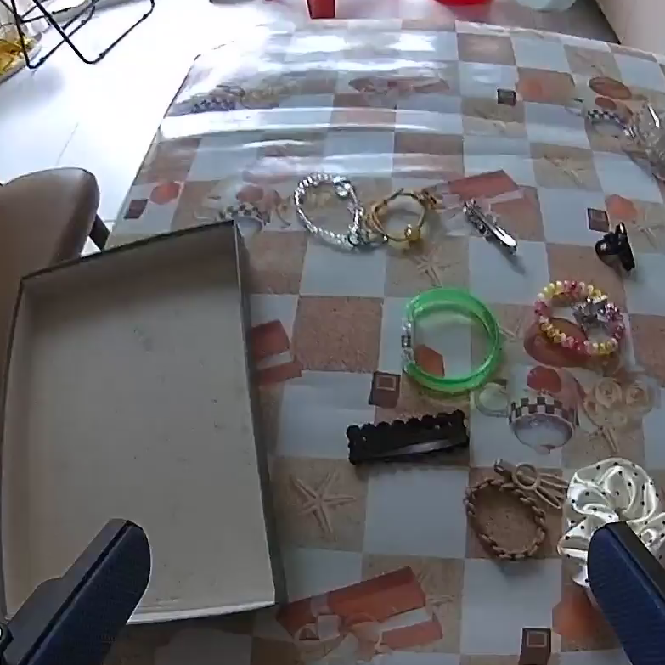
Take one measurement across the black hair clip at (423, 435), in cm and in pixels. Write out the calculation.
Actual size ≈ 8.2 cm
Edges: (348, 446), (467, 429)
Apparent size = √((467 − 348)² + (446 − 429)²) = 120 px
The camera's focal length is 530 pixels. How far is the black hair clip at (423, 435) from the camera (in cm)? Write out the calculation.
Depth = focal length × actual size / apparent size = 530 × 8.2 / 120 = 36.2 cm
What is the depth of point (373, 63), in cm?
52.1
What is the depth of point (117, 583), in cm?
9.1
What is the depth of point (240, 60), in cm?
54.3
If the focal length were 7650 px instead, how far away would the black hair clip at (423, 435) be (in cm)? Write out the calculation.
Depth = focal length × actual size / apparent size = 7650 × 8.2 / 120 = 522.7 cm
